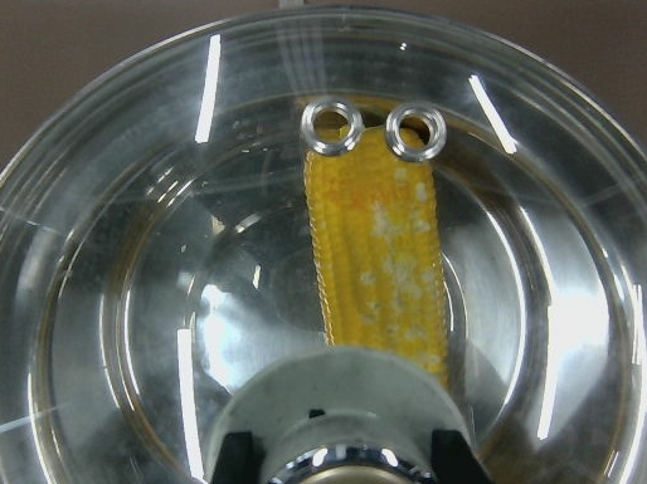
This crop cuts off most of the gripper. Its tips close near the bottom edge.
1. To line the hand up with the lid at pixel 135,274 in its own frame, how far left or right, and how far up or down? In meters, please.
left by 0.087 meters; up by 0.035 meters
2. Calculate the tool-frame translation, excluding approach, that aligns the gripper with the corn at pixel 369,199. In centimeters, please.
right by 1.5 centimeters; up by 7.1 centimeters
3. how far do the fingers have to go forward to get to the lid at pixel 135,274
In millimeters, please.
approx. 112 millimeters
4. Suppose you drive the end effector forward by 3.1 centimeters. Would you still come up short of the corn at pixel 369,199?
yes
